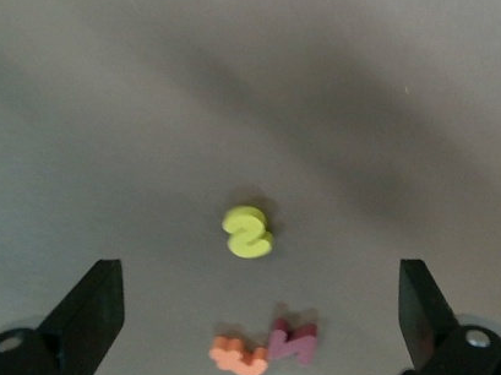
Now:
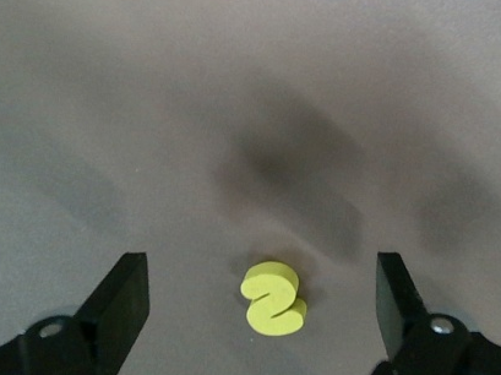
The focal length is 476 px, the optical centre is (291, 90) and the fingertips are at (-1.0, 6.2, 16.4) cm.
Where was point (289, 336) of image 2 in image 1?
[261, 257]
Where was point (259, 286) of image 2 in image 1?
[236, 223]
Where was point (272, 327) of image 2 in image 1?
[248, 251]
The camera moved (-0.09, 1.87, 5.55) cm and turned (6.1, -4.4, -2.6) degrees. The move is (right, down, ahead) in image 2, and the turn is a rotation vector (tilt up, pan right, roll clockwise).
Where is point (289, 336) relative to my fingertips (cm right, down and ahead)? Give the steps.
Match in image 1: (261, 257)
Lens distortion: small
Without the rotation = (261, 257) rotated by (-6.1, 4.4, 2.6) degrees = (288, 315)
Disparity in y = 315 - 336 = -21 px
Pixels from centre = 315 - 90 = 225 px
Depth = (focal length * move down - pixels from centre * move ahead) / disparity = (476 * 1.87 - 225 * 5.55) / (-21) = (890.12 - 1248.75) / (-21) = -358.63 / (-21) = 17.1 cm
Right of the camera = (x - centre x) * depth / focal length = (289 - 291) * 17.1 / 476 = -0.1 cm
Down from the camera = (y - centre y) * depth / focal length = (336 - 90) * 17.1 / 476 = 8.8 cm
Offset = (right, down, depth) - fingertips = (-0.1, 8.8, 17.1) - (-1.0, 6.2, 16.4) = (0.9, 2.6, 0.7) cm
Between the fingers? no
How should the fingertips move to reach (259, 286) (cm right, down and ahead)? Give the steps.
Match in image 1: (236, 223)
Lens distortion: small
Without the rotation = (236, 223) rotated by (-6.1, 4.4, 2.6) degrees = (264, 277)
Disparity in y = 277 - 286 = -9 px, too small to triangulate
Depth ≈ 16.3 cm
Right of the camera = (x - centre x) * depth / focal length = (259 - 291) * 16.3 / 476 = -1.1 cm
Down from the camera = (y - centre y) * depth / focal length = (286 - 90) * 16.3 / 476 = 6.7 cm
Offset = (right, down, depth) - fingertips = (-1.1, 6.7, 16.3) - (-1.0, 6.2, 16.4) = (-0.1, 0.5, -0.1) cm
Between the fingers? yes
